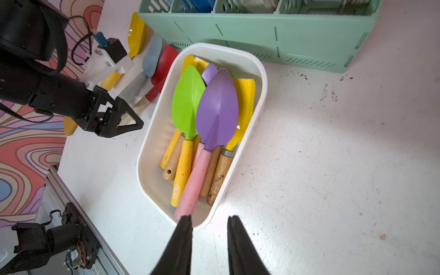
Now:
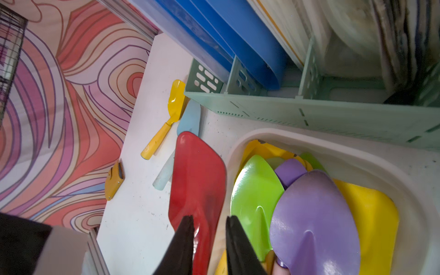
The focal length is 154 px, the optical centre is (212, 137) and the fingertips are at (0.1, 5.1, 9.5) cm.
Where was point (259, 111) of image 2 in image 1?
[195, 33]
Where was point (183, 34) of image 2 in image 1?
out of view
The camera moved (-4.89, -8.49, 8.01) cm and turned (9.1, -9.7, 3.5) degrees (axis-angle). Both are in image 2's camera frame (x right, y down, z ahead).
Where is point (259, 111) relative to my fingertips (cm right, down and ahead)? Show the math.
In image 1: (195, 33)
Lens distortion: small, but non-square pixels can throw off triangulation
Depth by eye ≈ 20.1 cm
Right of the camera ≈ 6.1 cm
Down from the camera ≈ -3.1 cm
Offset = (right, down, depth) - fingertips = (6.1, -3.1, 20.1) - (0.1, 5.1, 9.5) = (6.0, -8.2, 10.6) cm
If I closed now, would that point be between the fingertips? no
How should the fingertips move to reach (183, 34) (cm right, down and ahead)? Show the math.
In image 1: out of view, so can't triangulate
Depth by eye ≈ 16.9 cm
Right of the camera ≈ -3.2 cm
Down from the camera ≈ -10.5 cm
Offset = (right, down, depth) - fingertips = (-3.2, -10.5, 16.9) - (0.1, 5.1, 9.5) = (-3.3, -15.6, 7.4) cm
If I closed now, would that point be between the fingertips? no
